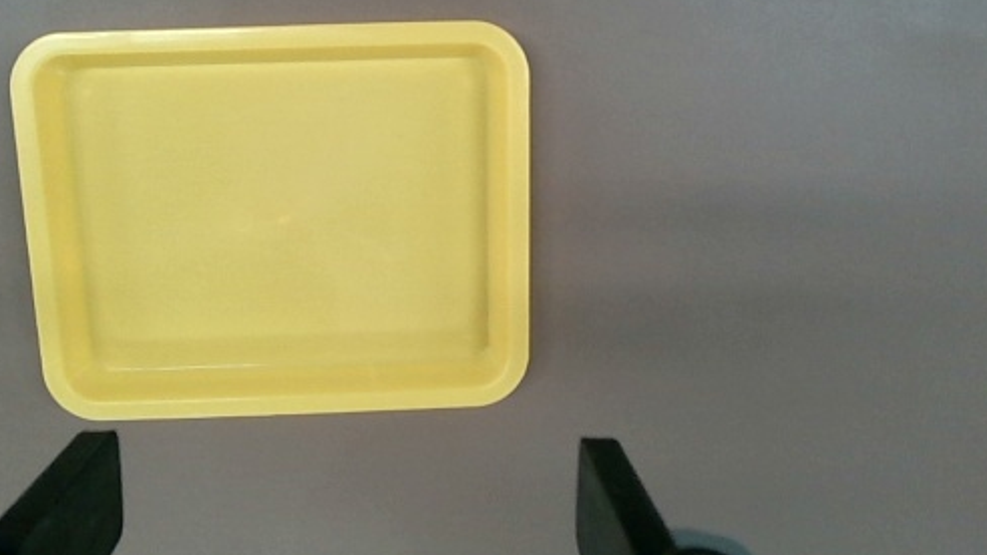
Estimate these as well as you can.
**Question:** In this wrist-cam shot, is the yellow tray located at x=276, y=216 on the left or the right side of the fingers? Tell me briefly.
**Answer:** That's left.

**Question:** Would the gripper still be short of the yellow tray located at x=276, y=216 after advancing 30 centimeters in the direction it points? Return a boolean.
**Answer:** True

